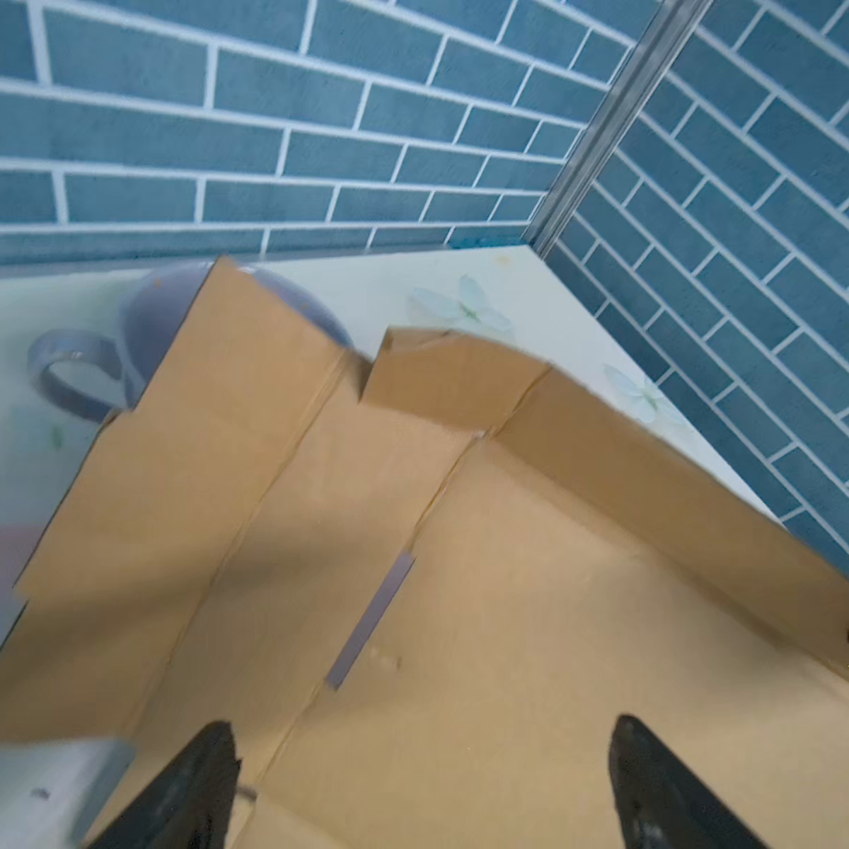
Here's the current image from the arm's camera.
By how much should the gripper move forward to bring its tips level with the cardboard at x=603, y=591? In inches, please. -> 3.3
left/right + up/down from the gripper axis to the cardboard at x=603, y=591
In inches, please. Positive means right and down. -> [2.9, 1.7]
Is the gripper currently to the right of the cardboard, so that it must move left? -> No
